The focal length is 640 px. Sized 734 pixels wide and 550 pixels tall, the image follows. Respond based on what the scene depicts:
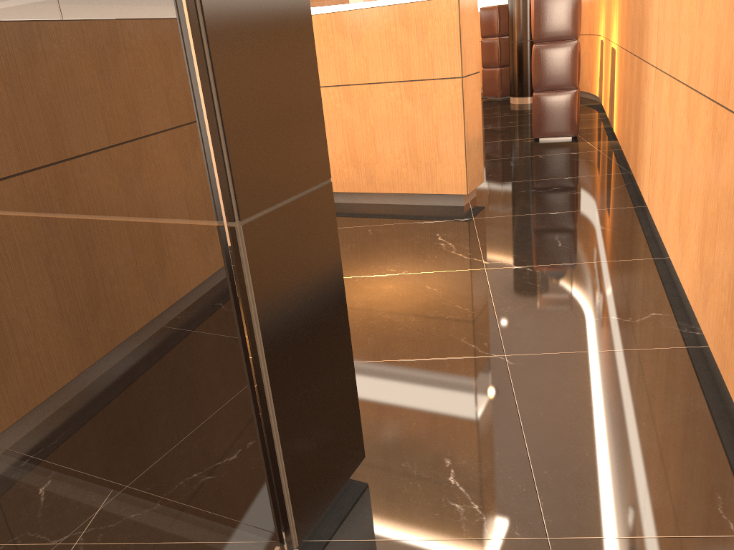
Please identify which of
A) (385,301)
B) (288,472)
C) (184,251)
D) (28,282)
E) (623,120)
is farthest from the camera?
(623,120)

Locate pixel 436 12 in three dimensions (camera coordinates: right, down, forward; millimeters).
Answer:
(467, -1775, 4296)

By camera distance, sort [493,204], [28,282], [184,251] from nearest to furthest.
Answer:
[28,282] < [184,251] < [493,204]

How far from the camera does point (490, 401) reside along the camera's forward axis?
2.29 m

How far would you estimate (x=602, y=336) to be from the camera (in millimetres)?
2660

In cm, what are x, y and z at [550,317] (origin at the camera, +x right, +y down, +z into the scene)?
(83, 19, 288)

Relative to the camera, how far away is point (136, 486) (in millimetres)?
1065

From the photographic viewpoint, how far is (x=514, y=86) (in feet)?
33.0

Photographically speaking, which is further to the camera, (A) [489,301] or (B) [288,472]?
(A) [489,301]

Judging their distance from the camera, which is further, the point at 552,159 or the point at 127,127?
the point at 552,159

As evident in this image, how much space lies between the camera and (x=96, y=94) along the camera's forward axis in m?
0.97

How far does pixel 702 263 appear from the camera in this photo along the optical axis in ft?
7.89

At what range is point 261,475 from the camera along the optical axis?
151 centimetres

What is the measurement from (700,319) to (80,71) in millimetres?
2314

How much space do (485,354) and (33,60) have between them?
2092 millimetres

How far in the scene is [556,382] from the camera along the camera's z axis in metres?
2.36

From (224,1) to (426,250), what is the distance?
2774 millimetres

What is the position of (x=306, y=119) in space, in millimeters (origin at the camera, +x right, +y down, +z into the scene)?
(-146, -377, 1537)

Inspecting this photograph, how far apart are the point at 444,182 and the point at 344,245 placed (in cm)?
104

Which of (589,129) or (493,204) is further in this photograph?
(589,129)

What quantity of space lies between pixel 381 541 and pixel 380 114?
3.59m

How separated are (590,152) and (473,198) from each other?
1.83 m

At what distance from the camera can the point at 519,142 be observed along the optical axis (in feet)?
23.0
